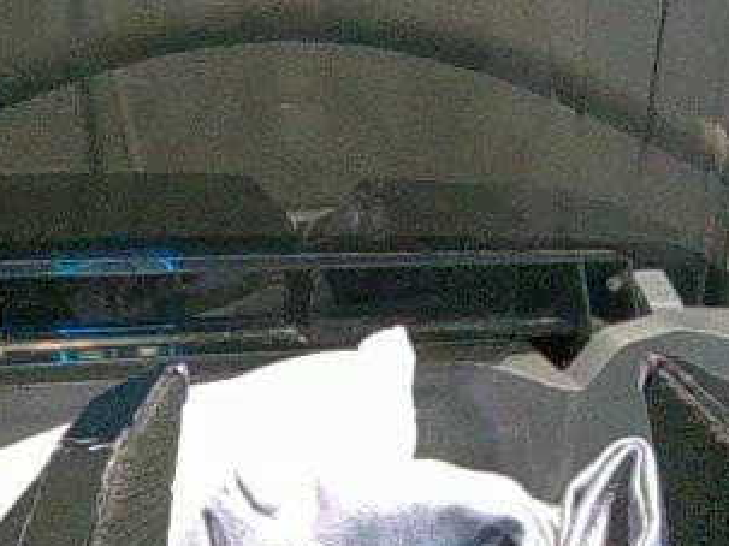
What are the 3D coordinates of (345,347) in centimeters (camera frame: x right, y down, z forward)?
(-0.7, 2.6, 33.6)

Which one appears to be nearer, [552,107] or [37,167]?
[37,167]

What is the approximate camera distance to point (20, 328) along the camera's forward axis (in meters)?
0.311

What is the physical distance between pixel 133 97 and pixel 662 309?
0.209 m

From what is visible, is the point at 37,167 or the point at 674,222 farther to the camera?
the point at 674,222

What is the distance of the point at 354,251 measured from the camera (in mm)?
350

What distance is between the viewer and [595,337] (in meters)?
0.368

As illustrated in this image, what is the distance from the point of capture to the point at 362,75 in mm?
338

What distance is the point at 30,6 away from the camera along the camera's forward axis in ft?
0.962

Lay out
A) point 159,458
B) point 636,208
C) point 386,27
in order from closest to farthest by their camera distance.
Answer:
point 159,458 → point 386,27 → point 636,208

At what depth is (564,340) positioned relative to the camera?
0.370m

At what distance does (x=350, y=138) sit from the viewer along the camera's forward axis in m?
0.346

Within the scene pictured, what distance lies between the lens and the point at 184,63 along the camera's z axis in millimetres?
317

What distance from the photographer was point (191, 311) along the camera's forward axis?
12.98 inches

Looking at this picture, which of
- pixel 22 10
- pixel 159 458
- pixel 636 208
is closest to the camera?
pixel 159 458

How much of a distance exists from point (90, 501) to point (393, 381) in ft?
0.766

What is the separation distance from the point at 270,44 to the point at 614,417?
182 mm

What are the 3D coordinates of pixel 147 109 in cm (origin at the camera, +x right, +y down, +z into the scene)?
(-7.2, -5.4, 31.9)

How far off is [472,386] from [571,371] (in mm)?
39

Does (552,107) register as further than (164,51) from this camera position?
Yes

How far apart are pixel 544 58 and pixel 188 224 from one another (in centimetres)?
14.0

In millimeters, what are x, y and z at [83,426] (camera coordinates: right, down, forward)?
(-27, 15, 92)

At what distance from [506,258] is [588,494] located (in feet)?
0.444
